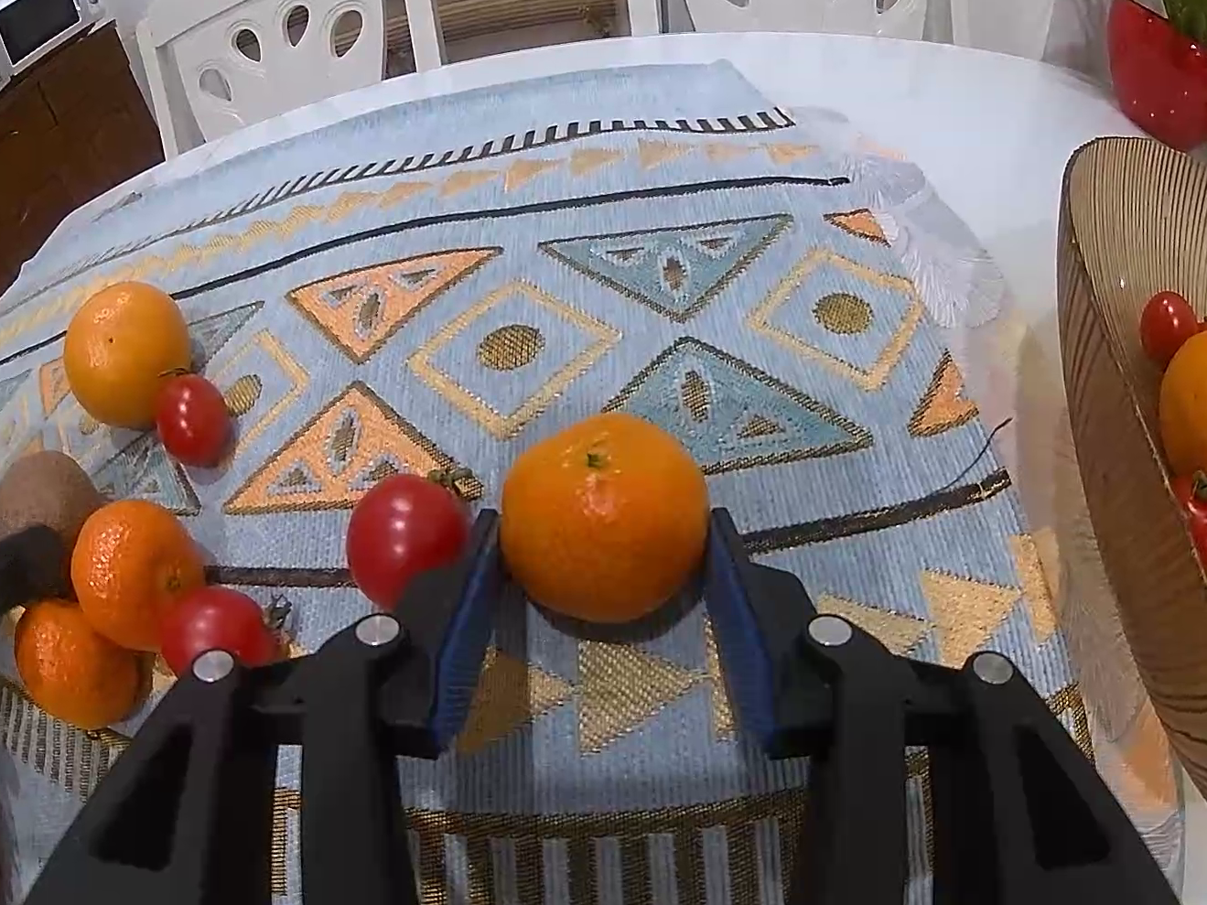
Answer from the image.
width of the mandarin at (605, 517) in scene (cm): 4
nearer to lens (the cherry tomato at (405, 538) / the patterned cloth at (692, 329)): cherry tomato
